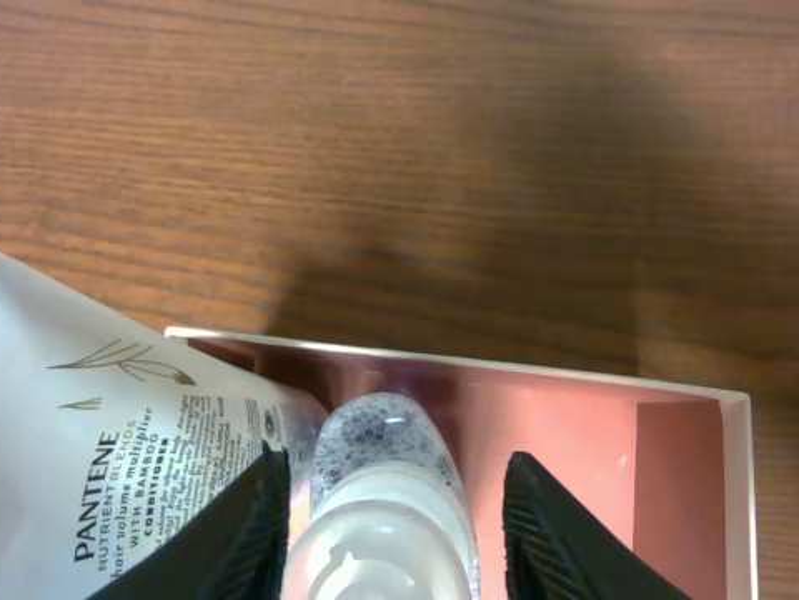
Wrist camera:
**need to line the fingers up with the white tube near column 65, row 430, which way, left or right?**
left

